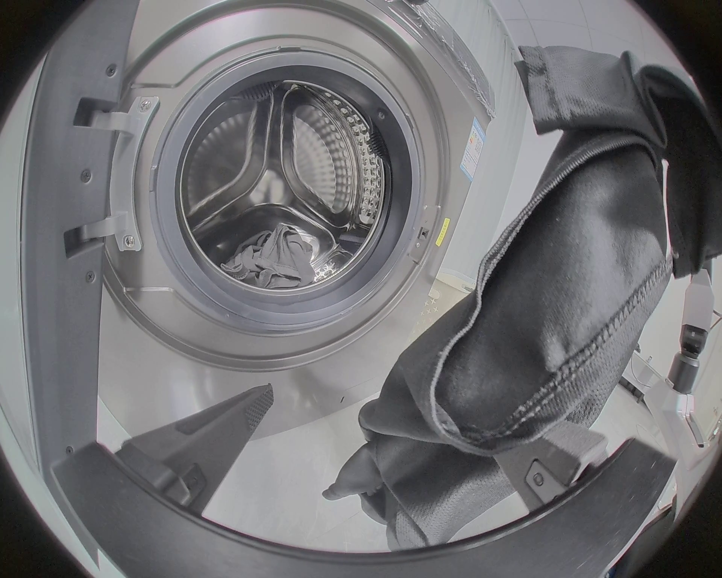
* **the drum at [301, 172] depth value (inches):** 17
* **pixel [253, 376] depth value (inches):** 10
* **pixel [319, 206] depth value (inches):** 20
